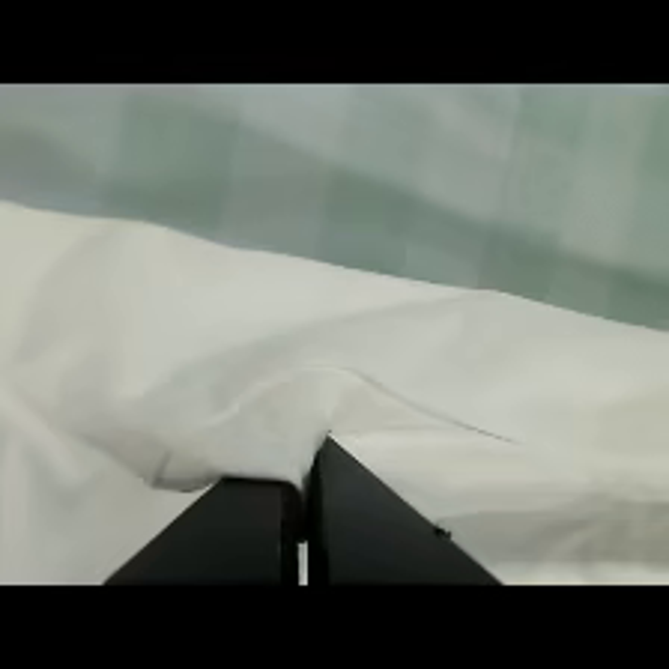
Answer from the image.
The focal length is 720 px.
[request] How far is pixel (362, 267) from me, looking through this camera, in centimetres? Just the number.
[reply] 27.6
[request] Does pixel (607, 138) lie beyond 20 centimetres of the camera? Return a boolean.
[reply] True
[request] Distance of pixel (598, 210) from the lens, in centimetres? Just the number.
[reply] 32.6
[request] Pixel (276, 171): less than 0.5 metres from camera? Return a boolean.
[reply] True
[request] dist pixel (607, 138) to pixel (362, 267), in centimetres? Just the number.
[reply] 13.7
